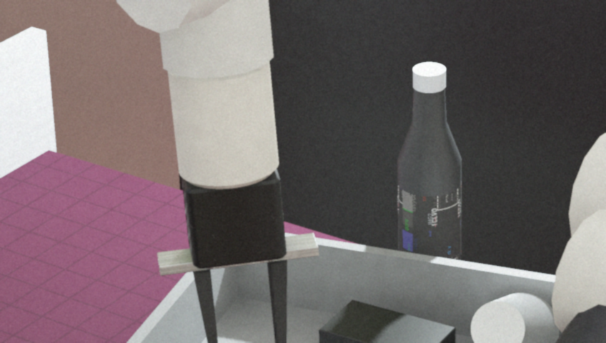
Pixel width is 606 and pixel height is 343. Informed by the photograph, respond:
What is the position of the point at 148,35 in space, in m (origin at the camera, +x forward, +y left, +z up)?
(4.582, 0.324, 0.285)

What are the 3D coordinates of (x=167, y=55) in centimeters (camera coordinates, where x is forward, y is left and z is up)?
(120.2, 7.4, 6.4)

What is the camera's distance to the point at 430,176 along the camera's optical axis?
6.634 ft

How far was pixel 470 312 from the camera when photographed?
6.595 ft

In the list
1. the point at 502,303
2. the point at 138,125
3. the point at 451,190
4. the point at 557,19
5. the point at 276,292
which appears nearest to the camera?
the point at 276,292

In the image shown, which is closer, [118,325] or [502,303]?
[502,303]

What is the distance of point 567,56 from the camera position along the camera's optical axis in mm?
2261

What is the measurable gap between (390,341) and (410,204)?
16.0cm

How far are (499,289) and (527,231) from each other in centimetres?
40.2

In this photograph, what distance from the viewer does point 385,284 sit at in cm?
203.0

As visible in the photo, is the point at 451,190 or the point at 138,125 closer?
the point at 451,190

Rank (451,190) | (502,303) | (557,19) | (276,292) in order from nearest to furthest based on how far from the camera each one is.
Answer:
(276,292) < (502,303) < (451,190) < (557,19)

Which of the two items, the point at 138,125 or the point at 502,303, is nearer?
the point at 502,303

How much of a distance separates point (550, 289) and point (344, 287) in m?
0.20

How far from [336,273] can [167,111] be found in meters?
2.23

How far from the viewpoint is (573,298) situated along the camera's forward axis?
1474 mm

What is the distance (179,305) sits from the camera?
6.439 feet

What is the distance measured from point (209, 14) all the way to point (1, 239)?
1087 mm

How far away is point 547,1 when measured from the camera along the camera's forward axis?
2248mm

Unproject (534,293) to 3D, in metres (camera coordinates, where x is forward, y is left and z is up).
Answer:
(1.976, -0.209, -0.110)

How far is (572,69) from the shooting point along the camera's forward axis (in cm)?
226.4

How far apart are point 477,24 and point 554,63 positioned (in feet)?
0.31

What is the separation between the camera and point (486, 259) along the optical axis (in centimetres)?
243.0
